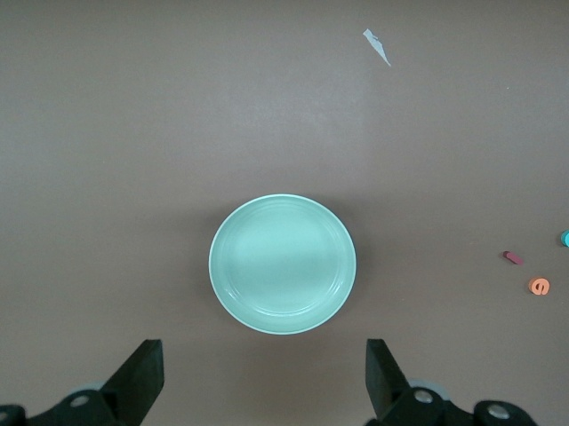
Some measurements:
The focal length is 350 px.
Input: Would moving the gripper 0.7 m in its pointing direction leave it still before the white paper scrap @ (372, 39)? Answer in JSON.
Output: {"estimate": false}
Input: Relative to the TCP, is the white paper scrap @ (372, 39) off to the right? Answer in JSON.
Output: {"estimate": true}
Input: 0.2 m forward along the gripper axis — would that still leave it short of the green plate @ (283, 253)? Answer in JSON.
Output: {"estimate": true}
